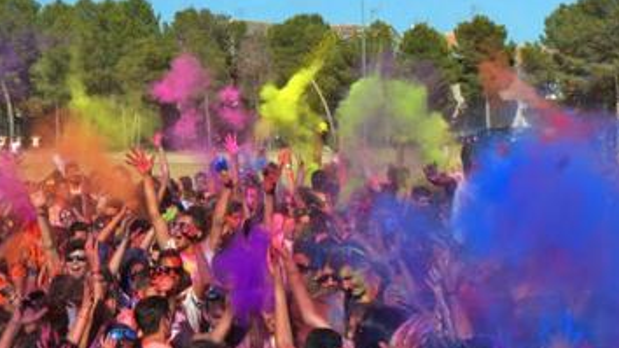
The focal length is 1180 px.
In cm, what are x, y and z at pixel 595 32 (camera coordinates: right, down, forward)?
(1088, -539, 4485)

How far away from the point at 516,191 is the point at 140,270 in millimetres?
2631

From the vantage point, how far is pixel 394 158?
72.0ft

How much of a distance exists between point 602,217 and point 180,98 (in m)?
38.3

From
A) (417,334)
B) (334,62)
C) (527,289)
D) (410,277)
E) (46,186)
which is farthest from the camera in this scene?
(334,62)

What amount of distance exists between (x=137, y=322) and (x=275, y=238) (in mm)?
1032

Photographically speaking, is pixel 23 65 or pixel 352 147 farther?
pixel 23 65

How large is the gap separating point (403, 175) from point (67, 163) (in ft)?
14.9

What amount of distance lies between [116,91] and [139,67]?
1751 mm

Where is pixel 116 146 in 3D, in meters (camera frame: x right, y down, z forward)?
(-4.24, -0.62, 26.03)

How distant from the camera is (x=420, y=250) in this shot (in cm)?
788

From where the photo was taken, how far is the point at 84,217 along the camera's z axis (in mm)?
11583

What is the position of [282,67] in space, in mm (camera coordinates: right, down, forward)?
(-1200, -4710, 52111)

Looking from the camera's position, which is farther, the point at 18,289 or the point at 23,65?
the point at 23,65

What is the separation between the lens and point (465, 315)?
572cm

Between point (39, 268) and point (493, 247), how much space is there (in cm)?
352

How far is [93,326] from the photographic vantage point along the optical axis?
21.0 ft

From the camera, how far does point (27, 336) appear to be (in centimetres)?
565

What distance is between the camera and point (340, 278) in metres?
8.38

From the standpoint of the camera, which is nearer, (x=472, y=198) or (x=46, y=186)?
(x=472, y=198)

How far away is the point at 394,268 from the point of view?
7.44 meters

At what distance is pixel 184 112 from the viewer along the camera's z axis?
44876 mm

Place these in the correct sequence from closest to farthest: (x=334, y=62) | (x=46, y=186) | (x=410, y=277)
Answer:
(x=410, y=277) < (x=46, y=186) < (x=334, y=62)
